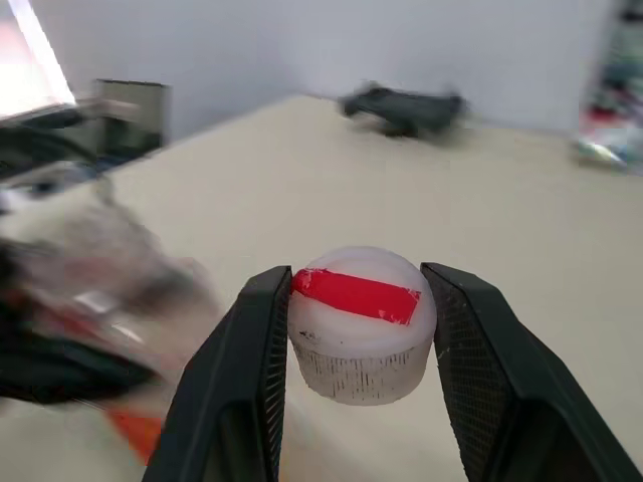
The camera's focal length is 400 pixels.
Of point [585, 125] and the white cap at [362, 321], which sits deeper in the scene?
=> point [585, 125]
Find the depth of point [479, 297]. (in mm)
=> 74 mm
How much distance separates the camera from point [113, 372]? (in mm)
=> 135 mm
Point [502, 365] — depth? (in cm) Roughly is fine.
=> 6 cm
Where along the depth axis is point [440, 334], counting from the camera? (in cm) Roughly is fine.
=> 8 cm
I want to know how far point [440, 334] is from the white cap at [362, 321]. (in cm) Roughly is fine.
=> 2 cm
